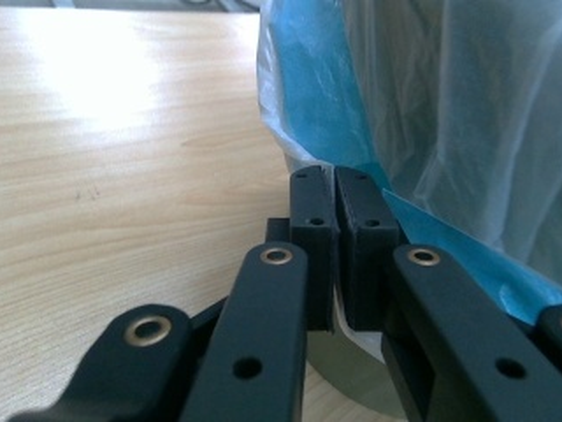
When the surface at (322, 301) and the surface at (234, 215) are compared by distance to the camera, the closer is the surface at (322, 301).
Of the surface at (16, 134) and the surface at (190, 88), the one with the larger depth is the surface at (190, 88).
In this image, the depth of the surface at (57, 85) is roughly 30.4 cm.
The surface at (4, 111) has a depth from the camera of 27.4 cm.
The distance from the camera to the surface at (50, 196) is 23.9 cm.
